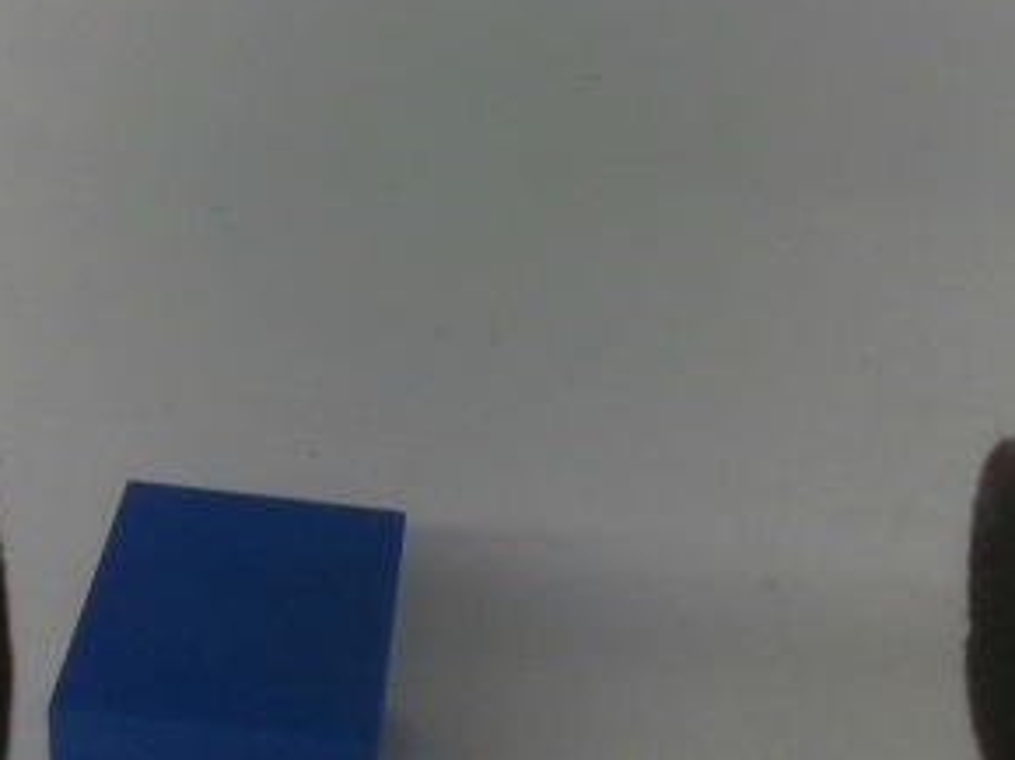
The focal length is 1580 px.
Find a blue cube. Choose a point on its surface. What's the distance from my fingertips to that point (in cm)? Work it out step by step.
Where the fingertips would meet: at (500, 553), depth ≈ 11.9 cm
Blue cube: at (232, 639), depth ≈ 25.7 cm
Forward = object depth - fingertip depth = 25.7 - 11.9 = 13.8 cm
Right of the fingertips ≈ -3.9 cm
Down from the fingertips ≈ 4.7 cm
Straight-line distance = √(forward² + right² + down²) = √(13.8² + (-3.9)² + 4.7²) = 15.1 cm
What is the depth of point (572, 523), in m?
0.36
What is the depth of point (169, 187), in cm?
45.6
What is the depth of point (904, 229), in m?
0.47
